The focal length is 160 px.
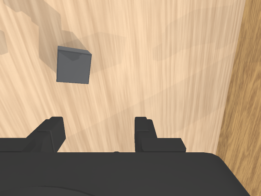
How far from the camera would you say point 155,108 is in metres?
0.267

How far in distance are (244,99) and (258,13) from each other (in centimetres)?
25.9

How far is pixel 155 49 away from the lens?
8.88 inches

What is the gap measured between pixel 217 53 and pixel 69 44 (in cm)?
23.1

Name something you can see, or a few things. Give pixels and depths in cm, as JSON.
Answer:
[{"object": "block", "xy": [73, 65], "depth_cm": 16.2}]

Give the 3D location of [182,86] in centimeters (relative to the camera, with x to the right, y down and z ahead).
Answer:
(8.7, -2.0, 27.0)

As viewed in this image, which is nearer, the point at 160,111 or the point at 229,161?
the point at 160,111

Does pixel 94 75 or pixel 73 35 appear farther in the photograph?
pixel 94 75

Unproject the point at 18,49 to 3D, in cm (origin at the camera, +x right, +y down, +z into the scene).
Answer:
(-11.4, -5.0, 16.7)

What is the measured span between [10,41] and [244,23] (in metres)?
0.587

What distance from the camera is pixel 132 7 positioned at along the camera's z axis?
0.632 ft

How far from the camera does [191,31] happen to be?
9.26 inches

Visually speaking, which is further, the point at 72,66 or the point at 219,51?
the point at 219,51

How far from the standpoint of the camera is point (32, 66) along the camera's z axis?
177mm

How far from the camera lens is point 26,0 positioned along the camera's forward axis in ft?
0.507

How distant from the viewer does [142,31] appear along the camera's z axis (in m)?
0.208

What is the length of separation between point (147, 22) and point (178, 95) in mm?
129

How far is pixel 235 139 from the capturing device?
2.036 ft
